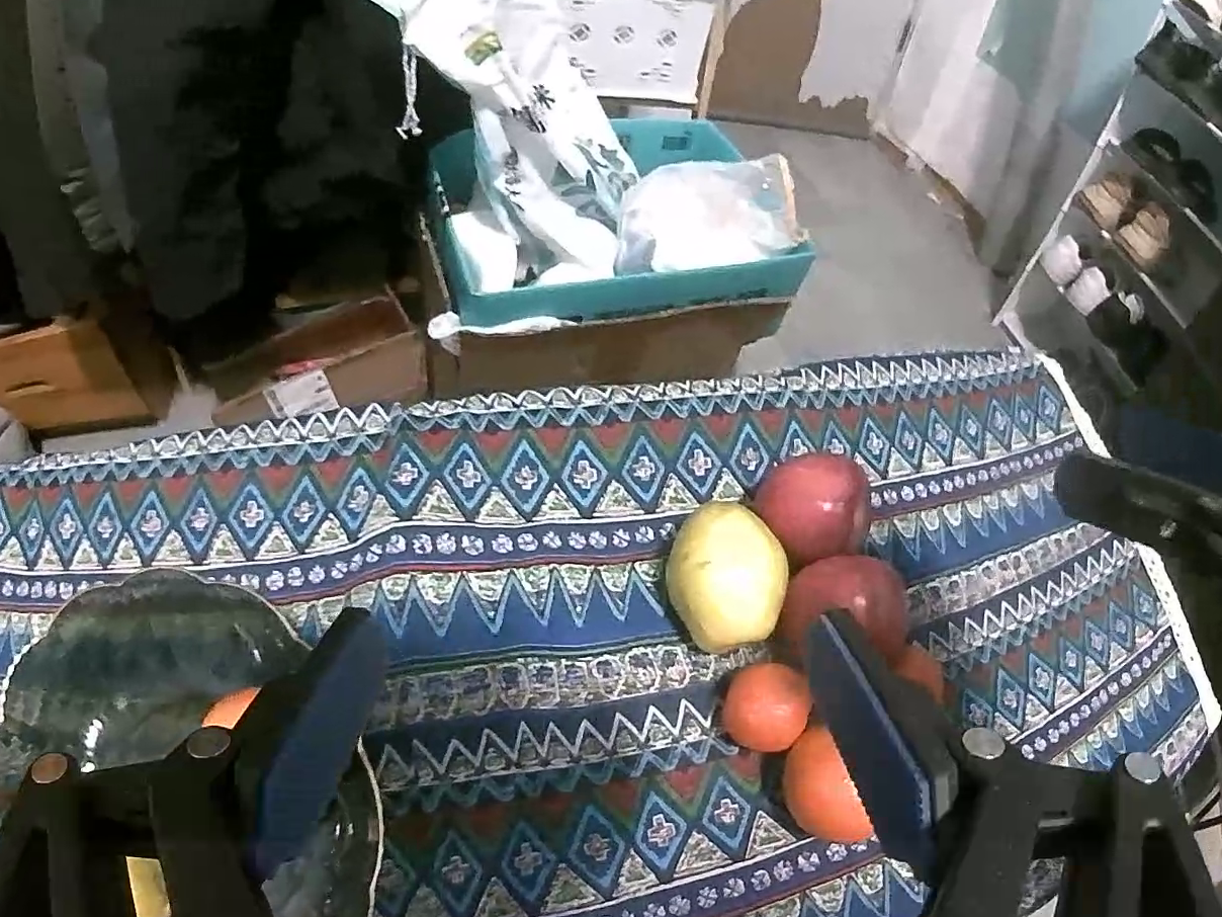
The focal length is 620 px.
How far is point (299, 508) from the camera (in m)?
0.34
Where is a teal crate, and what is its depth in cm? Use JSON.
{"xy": [649, 141], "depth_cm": 68.7}
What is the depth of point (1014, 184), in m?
1.17
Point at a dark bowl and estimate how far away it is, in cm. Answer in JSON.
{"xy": [127, 671], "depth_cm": 25.0}
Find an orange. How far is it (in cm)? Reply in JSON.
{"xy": [768, 698], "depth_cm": 27.4}
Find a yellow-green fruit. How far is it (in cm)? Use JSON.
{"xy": [728, 566], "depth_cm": 29.5}
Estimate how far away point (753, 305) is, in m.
0.60
